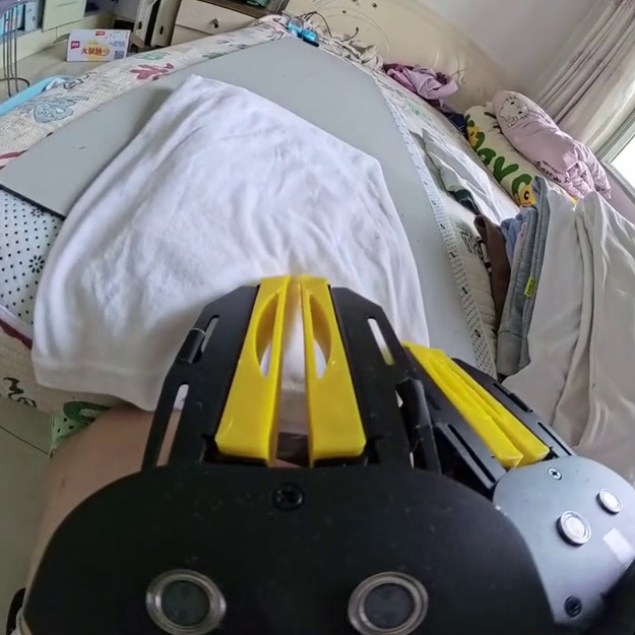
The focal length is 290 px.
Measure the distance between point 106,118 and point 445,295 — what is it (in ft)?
1.50

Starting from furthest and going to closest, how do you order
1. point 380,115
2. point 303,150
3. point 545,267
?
point 380,115, point 545,267, point 303,150

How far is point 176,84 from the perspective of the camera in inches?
11.64

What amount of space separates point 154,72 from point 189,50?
26.9cm

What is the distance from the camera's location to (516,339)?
355 mm

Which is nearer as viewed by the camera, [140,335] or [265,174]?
[140,335]

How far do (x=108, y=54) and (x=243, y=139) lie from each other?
6.883 ft

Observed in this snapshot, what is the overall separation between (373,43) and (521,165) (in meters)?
1.48

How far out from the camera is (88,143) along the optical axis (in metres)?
0.18

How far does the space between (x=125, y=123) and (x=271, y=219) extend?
0.21m

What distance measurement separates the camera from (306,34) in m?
1.15

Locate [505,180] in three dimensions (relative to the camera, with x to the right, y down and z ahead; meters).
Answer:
(0.998, -0.665, 1.188)

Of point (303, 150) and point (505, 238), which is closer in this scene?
point (303, 150)

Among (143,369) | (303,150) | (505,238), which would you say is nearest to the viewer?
(143,369)

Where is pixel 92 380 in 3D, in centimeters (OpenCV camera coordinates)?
(-12.1, 4.0, 12.6)

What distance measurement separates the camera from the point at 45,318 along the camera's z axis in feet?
0.40

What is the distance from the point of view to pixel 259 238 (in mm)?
199

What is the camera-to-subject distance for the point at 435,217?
18.08 inches

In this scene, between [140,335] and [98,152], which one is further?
[98,152]

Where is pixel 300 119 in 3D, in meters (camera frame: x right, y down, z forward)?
(-0.020, -0.270, 0.329)

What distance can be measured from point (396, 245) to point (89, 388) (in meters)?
0.29

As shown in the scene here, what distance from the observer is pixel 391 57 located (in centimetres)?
158.5

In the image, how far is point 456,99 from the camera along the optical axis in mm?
1813
